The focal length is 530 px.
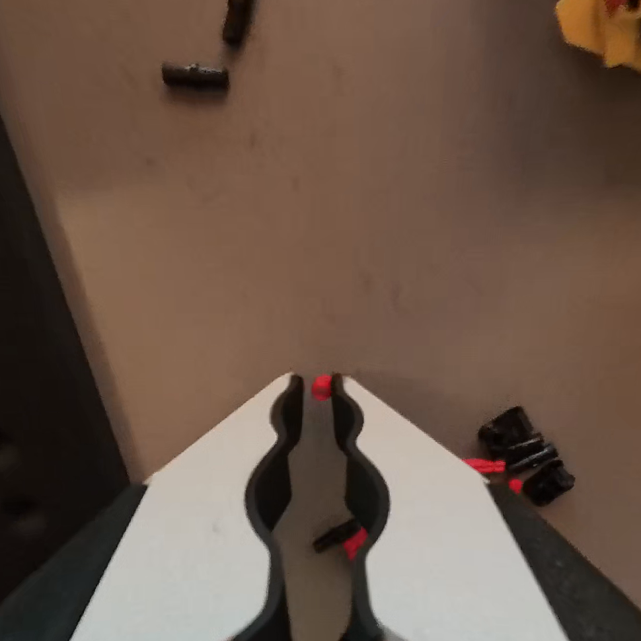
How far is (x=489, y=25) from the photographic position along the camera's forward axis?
6.10 inches

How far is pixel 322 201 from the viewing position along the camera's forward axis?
6.27 inches

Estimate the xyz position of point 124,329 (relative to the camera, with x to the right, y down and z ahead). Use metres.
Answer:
(-0.058, 0.005, 0.163)

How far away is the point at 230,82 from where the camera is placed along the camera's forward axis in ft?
0.51

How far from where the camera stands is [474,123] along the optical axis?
15.7 centimetres

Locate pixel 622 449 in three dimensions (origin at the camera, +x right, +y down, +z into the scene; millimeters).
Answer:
(97, 42, 166)

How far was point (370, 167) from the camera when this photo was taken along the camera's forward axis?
15.8cm

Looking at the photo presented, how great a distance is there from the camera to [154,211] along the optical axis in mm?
160

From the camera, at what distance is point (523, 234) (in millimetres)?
160

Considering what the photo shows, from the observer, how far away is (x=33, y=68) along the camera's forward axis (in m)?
0.16

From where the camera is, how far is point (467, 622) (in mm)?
63
